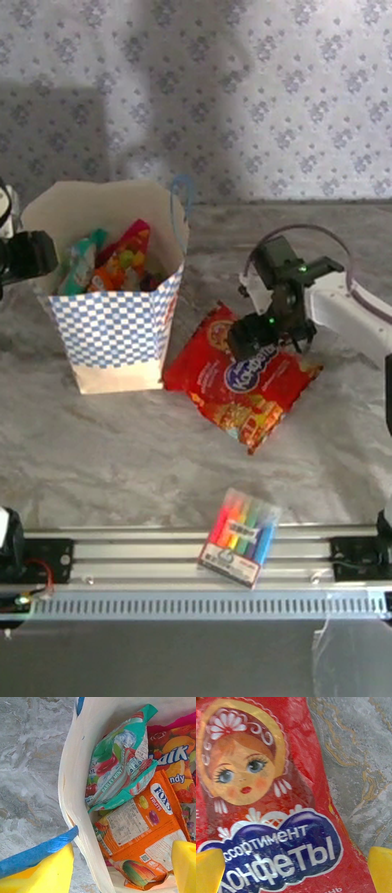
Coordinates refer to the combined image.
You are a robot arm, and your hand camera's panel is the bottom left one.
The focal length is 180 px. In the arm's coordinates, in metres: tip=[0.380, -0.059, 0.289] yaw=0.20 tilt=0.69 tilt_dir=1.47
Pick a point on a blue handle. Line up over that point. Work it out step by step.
Blue handle: at (25, 856)
Spot straight below the gripper: (88, 829)
Offset right in the image ~ -0.043 m
Offset up in the image ~ 0.001 m
Image right, in the arm's axes = (cos(yaw), sin(yaw)) = (cos(0.20), sin(0.20)) = (0.980, 0.199)
Image up, in the arm's axes = (-sin(yaw), cos(yaw)) = (-0.199, 0.980)
Move = offset right * image right + offset up * image up = -0.043 * (0.980, 0.199) + 0.001 * (-0.199, 0.980) = (-0.042, -0.008) m
Goal = tip + move = (0.380, -0.059) + (-0.042, -0.008) = (0.338, -0.067) m
Length of the move = sqrt((-0.042)**2 + (-0.008)**2) = 0.043 m
Lined up before the move (within 0.02 m)? 0.043 >= 0.02, so no
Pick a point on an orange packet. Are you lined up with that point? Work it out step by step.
Orange packet: at (149, 829)
Spot straight below the gripper: (88, 829)
Offset right in the image ~ 0.068 m
Offset up in the image ~ 0.006 m
Image right, in the arm's axes = (cos(yaw), sin(yaw)) = (cos(0.20), sin(0.20)) = (0.980, 0.199)
Image up, in the arm's axes = (-sin(yaw), cos(yaw)) = (-0.199, 0.980)
Move = offset right * image right + offset up * image up = 0.068 * (0.980, 0.199) + 0.006 * (-0.199, 0.980) = (0.065, 0.019) m
Goal = tip + move = (0.380, -0.059) + (0.065, 0.019) = (0.445, -0.040) m
Length of the move = sqrt(0.065**2 + 0.019**2) = 0.068 m
Lined up (within 0.02 m)? 0.068 >= 0.02, so no
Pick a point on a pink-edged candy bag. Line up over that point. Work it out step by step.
Pink-edged candy bag: at (178, 751)
Spot straight below the gripper: (88, 829)
Offset right in the image ~ 0.108 m
Offset up in the image ~ 0.108 m
Image right, in the arm's axes = (cos(yaw), sin(yaw)) = (cos(0.20), sin(0.20)) = (0.980, 0.199)
Image up, in the arm's axes = (-sin(yaw), cos(yaw)) = (-0.199, 0.980)
Move = offset right * image right + offset up * image up = 0.108 * (0.980, 0.199) + 0.108 * (-0.199, 0.980) = (0.084, 0.127) m
Goal = tip + move = (0.380, -0.059) + (0.084, 0.127) = (0.464, 0.068) m
Length of the move = sqrt(0.084**2 + 0.127**2) = 0.152 m
Lined up before the move (within 0.02 m)? 0.152 >= 0.02, so no
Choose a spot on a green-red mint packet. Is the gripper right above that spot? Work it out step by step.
Green-red mint packet: at (117, 760)
Spot straight below the gripper: (88, 829)
Offset right in the image ~ 0.025 m
Offset up in the image ~ 0.093 m
Image right, in the arm's axes = (cos(yaw), sin(yaw)) = (cos(0.20), sin(0.20)) = (0.980, 0.199)
Image up, in the arm's axes = (-sin(yaw), cos(yaw)) = (-0.199, 0.980)
Move = offset right * image right + offset up * image up = 0.025 * (0.980, 0.199) + 0.093 * (-0.199, 0.980) = (0.006, 0.096) m
Goal = tip + move = (0.380, -0.059) + (0.006, 0.096) = (0.386, 0.037) m
Length of the move = sqrt(0.006**2 + 0.096**2) = 0.096 m
Lined up (within 0.02 m)? 0.096 >= 0.02, so no
